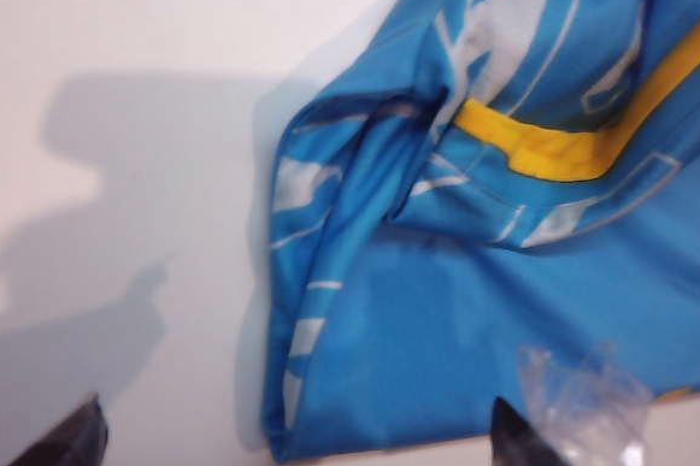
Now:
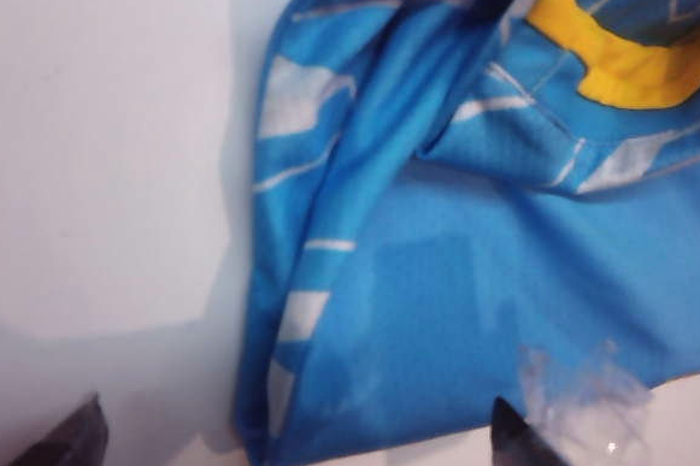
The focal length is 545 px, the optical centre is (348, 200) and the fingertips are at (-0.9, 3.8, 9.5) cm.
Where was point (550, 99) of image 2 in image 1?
[480, 177]
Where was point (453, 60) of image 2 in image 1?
[407, 153]
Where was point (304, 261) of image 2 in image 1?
[306, 297]
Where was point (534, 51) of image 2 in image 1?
[463, 144]
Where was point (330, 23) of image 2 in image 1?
[319, 133]
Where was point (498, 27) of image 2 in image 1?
[429, 131]
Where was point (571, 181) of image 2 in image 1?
[514, 237]
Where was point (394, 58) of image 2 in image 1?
[366, 153]
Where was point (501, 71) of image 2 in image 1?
[441, 159]
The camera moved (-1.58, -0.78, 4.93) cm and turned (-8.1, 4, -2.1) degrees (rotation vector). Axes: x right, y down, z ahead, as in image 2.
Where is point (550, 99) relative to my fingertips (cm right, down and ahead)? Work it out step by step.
Same point in image 1: (480, 177)
Lens distortion: small
Corrected for the turn = (480, 177) rotated by (8.1, -4, 2.1) degrees = (444, 104)
Shift in x = 444 - 550 = -106 px
Pixels from centre = 444 - 348 = 96 px
Depth = (focal length * move right - pixels from centre * move ahead) / shift = (545 * (-1.58) - 96 * 4.93) / (-106) = (-861.1 - 473.28) / (-106) = -1334.38 / (-106) = 12.6 cm
Right of the camera = (x - centre x) * depth / focal length = (550 - 348) * 12.6 / 545 = 4.7 cm
Down from the camera = (y - centre y) * depth / focal length = (99 - 200) * 12.6 / 545 = -2.3 cm
From the fingertips = (right, down, depth) - fingertips = (4.7, -2.3, 12.6) - (-0.9, 3.8, 9.5) = (5.6, -6.1, 3.1) cm
Would closing now pinch that exact spot? no
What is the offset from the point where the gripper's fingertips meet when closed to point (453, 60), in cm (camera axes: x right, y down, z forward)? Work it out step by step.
Same point in image 1: (407, 153)
Lens distortion: small
Corrected for the turn = (407, 153) rotated by (8.1, -4, 2.1) degrees = (373, 76)
Shift in x = 373 - 453 = -80 px
Pixels from centre = 373 - 348 = 25 px
Depth = (focal length * move right - pixels from centre * move ahead) / shift = (545 * (-1.58) - 25 * 4.93) / (-80) = (-861.1 - 123.25) / (-80) = -984.35 / (-80) = 12.3 cm
Right of the camera = (x - centre x) * depth / focal length = (453 - 348) * 12.3 / 545 = 2.4 cm
Down from the camera = (y - centre y) * depth / focal length = (60 - 200) * 12.3 / 545 = -3.2 cm
From the fingertips = (right, down, depth) - fingertips = (2.4, -3.2, 12.3) - (-0.9, 3.8, 9.5) = (3.3, -7.0, 2.8) cm
Would closing now pinch that exact spot? no
